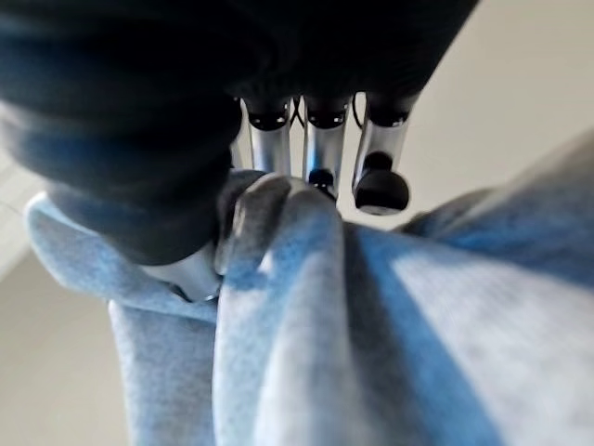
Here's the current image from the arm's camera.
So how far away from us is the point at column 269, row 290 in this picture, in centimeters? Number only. 8.3
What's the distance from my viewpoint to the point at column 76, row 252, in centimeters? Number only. 9.5
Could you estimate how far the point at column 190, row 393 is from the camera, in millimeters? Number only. 100
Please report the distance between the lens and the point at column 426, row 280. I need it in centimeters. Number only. 7.1
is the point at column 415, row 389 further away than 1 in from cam yes
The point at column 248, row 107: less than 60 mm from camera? no
